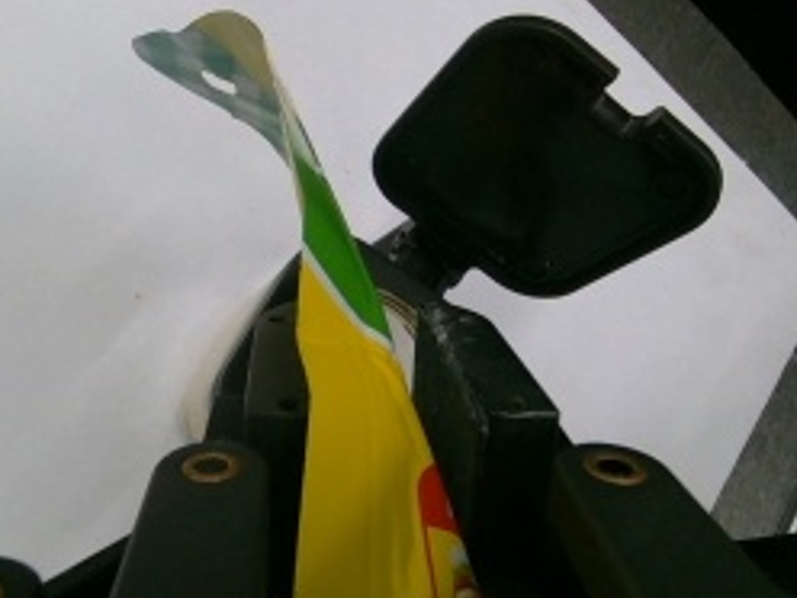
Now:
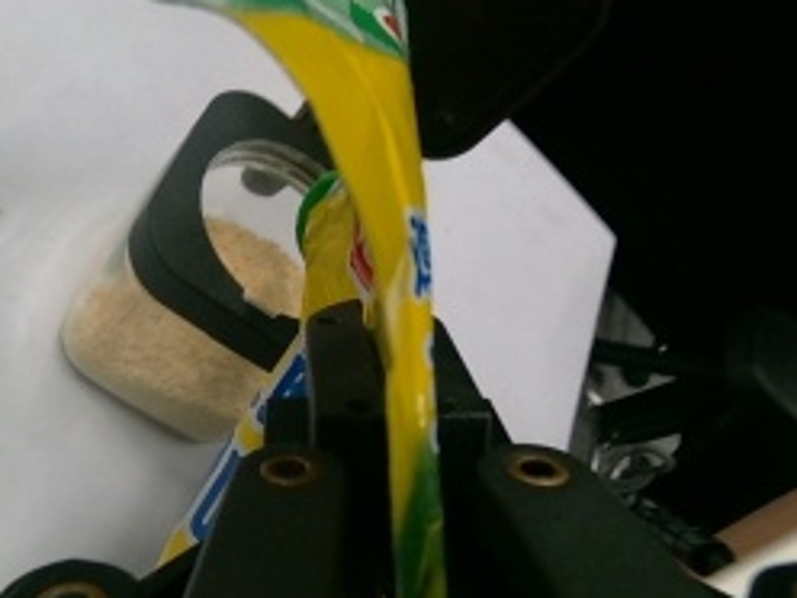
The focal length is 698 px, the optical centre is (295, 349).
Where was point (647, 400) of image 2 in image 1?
out of view
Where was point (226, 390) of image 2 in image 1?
hidden
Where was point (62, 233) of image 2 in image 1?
[192, 313]
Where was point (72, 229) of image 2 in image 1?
[200, 309]
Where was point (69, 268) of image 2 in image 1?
[194, 347]
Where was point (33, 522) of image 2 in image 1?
hidden
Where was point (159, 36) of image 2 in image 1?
[303, 92]
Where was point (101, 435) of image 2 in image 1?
hidden
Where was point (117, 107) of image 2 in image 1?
[253, 178]
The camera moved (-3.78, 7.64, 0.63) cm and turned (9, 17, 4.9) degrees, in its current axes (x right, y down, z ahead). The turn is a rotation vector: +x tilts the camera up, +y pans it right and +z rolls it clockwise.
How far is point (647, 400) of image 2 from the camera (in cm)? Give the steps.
Same point in image 1: out of view, so can't triangulate
Estimated depth ≈ 149.5 cm
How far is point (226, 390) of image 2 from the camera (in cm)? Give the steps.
Same point in image 1: hidden, so can't triangulate
Estimated depth ≈ 21.5 cm
